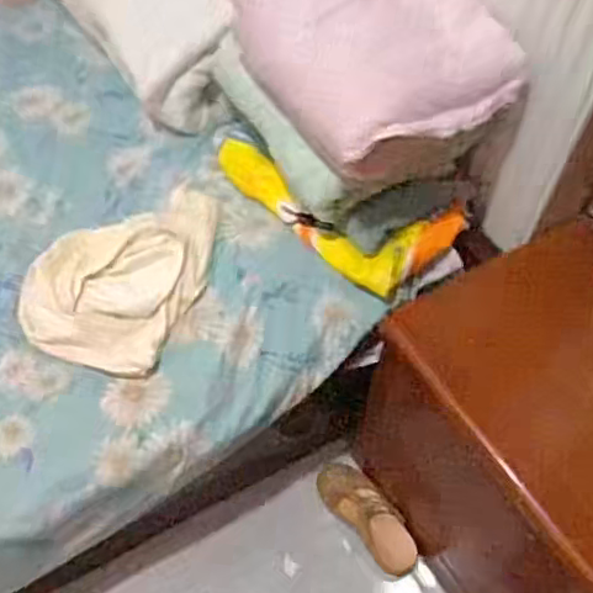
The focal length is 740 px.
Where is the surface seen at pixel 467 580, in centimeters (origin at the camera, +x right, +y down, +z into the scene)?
(31.2, 51.7, 134.0)

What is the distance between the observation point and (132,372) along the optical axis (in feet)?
3.595

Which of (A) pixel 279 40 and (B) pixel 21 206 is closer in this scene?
(A) pixel 279 40

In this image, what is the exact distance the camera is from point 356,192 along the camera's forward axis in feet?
3.544

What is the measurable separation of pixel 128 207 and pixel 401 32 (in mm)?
542

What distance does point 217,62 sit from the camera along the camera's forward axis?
1.229 m

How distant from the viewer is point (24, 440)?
3.415 ft

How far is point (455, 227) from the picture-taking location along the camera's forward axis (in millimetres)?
1196

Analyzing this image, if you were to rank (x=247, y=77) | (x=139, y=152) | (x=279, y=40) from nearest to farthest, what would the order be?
1. (x=279, y=40)
2. (x=247, y=77)
3. (x=139, y=152)

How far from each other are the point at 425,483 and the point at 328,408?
232 millimetres

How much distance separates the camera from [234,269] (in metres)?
1.150

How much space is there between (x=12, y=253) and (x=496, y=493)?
0.923 metres

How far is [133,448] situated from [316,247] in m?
0.412

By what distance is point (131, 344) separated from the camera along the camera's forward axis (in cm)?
110.6

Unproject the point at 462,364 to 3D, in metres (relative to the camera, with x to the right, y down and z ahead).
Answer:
(0.287, 0.118, 1.290)

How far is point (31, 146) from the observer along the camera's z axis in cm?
134.7

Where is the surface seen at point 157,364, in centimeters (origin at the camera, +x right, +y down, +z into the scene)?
(-20.9, 10.2, 110.1)

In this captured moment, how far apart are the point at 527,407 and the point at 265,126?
638 millimetres

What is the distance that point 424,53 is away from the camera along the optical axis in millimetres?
946

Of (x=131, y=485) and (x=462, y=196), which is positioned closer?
(x=131, y=485)

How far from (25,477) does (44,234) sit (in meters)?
0.407

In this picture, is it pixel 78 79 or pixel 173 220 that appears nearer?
pixel 173 220

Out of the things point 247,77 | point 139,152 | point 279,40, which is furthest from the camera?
point 139,152
